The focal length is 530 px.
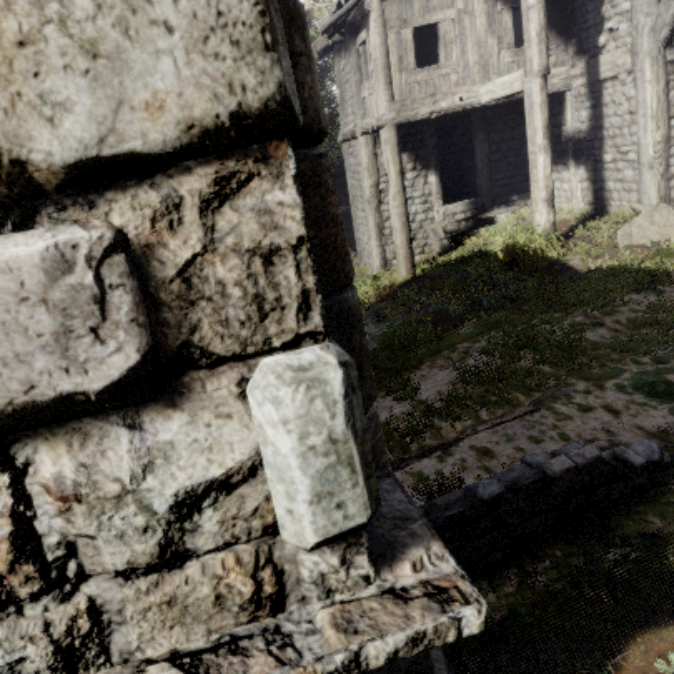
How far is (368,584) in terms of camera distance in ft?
6.51

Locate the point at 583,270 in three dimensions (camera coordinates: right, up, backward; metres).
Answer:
(4.26, 1.20, -9.69)

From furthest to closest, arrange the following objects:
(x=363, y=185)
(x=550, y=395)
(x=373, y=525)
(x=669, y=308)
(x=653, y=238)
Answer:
(x=363, y=185) → (x=653, y=238) → (x=669, y=308) → (x=550, y=395) → (x=373, y=525)

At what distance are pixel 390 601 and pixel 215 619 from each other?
1.97 ft

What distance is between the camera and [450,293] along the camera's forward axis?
11.1 m

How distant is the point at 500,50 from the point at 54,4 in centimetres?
1401

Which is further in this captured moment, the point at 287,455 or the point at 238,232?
the point at 287,455

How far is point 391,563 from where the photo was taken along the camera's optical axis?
207 cm

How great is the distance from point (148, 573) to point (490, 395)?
518cm

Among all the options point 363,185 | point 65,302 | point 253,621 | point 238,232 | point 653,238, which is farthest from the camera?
point 363,185

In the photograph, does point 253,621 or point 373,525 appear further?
point 373,525

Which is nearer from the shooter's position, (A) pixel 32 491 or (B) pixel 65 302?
(B) pixel 65 302

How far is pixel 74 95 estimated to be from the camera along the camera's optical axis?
1.27 meters

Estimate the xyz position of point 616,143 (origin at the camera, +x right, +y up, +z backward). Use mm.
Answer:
(6200, 4360, -12285)

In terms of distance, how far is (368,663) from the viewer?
1787mm

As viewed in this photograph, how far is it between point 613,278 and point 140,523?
316 inches

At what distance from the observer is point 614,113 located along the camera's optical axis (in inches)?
476

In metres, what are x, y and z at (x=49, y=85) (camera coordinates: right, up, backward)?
(-0.73, 0.63, -1.24)

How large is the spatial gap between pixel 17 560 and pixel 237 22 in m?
1.71

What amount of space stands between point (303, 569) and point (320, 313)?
911mm

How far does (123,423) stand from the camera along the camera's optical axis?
5.21 feet

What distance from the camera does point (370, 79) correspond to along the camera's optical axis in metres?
13.5

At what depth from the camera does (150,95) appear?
1321mm
